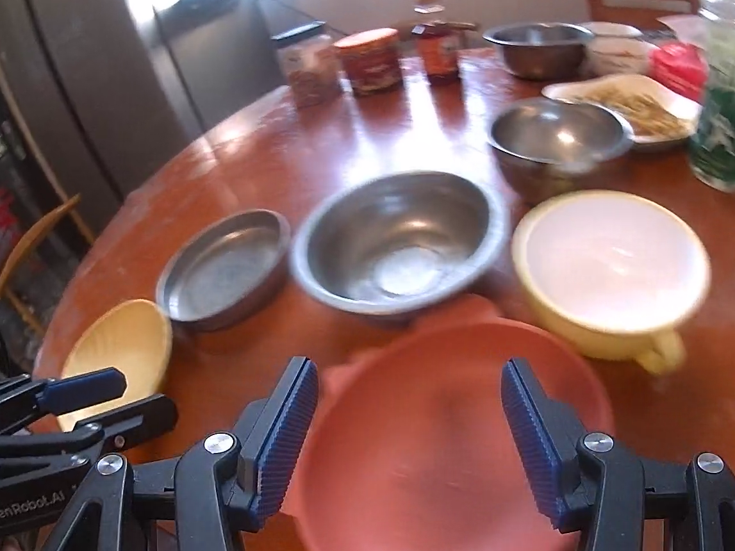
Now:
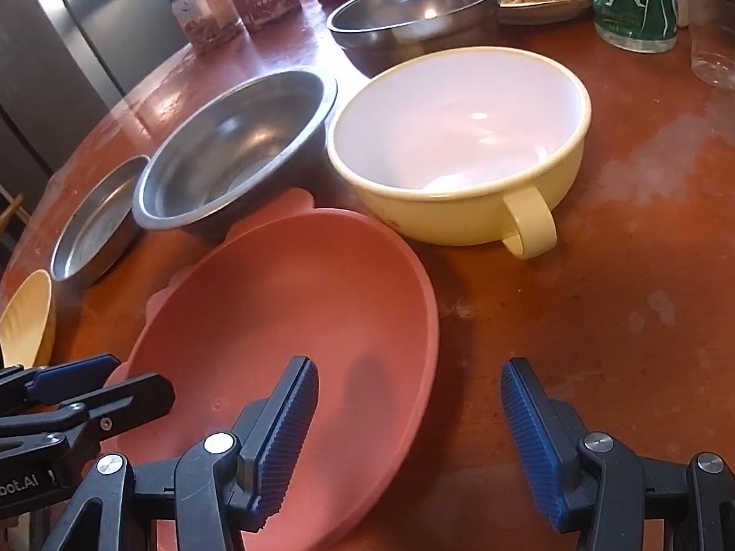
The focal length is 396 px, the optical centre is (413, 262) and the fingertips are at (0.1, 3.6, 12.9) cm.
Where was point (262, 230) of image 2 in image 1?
[456, 329]
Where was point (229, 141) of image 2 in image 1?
[384, 223]
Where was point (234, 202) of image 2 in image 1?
[431, 301]
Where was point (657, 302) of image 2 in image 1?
[728, 406]
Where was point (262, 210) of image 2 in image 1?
[447, 309]
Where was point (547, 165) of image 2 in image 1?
[684, 316]
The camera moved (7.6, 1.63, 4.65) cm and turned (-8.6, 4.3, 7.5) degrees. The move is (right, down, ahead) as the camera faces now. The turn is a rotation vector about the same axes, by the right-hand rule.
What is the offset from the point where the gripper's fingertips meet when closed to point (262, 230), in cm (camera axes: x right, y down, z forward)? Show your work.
Same point in image 1: (456, 329)
Lens distortion: small
Corrected for the turn = (456, 329) rotated by (8.6, -4.3, -7.5) degrees = (430, 265)
Parallax in x = 430 - 262 = 168 px
Pixels from centre = 430 - 413 = 17 px
Depth = (focal length * move right - pixels from centre * move ahead) / parallax = (396 * 7.6 - 17 * 4.65) / 168 = (3009.6 - 79.05) / 168 = 2930.55 / 168 = 17.4 cm
Right of the camera: about -7.0 cm
Down from the camera: about -1.5 cm
Offset = (right, down, depth) - fingertips = (-7.0, -1.5, 17.4) - (0.1, 3.6, 12.9) = (-7.1, -5.1, 4.5) cm
Between the fingers? no
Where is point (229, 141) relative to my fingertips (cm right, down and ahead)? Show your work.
Same point in image 1: (384, 223)
Lens distortion: too large to triangulate
Depth by eye: about 26.1 cm
Right of the camera: about -13.6 cm
Down from the camera: about -9.0 cm
Offset = (right, down, depth) - fingertips = (-13.6, -9.0, 26.1) - (0.1, 3.6, 12.9) = (-13.7, -12.6, 13.2) cm
Between the fingers? no
